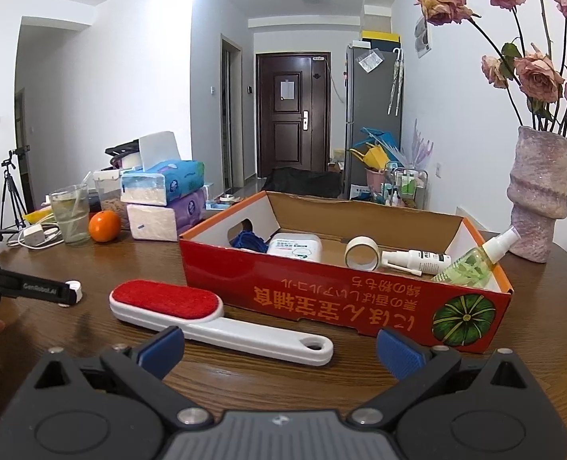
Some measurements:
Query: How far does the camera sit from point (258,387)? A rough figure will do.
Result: 20 cm.
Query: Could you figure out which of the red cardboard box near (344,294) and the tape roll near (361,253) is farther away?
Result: The tape roll.
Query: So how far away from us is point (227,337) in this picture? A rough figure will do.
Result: 24 cm.
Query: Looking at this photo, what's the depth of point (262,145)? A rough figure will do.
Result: 474 cm.
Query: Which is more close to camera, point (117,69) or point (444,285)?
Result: Point (444,285).
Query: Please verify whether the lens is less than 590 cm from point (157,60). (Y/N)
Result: Y.
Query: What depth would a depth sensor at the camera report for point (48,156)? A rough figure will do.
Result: 292 cm.
